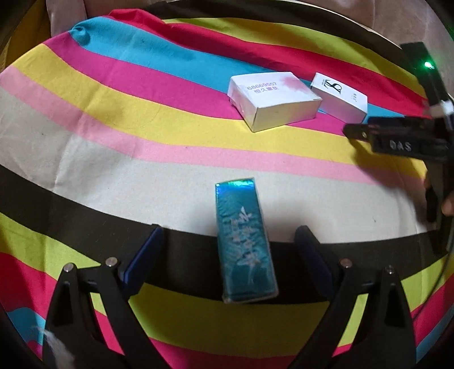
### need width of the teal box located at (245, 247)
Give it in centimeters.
Looks like 2.6cm.

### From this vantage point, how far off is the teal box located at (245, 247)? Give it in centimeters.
I'd estimate 8.2cm.

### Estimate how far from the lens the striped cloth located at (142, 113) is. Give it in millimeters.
The depth is 162mm.

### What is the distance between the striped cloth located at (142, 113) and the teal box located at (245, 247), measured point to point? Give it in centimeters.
The distance is about 16.5cm.

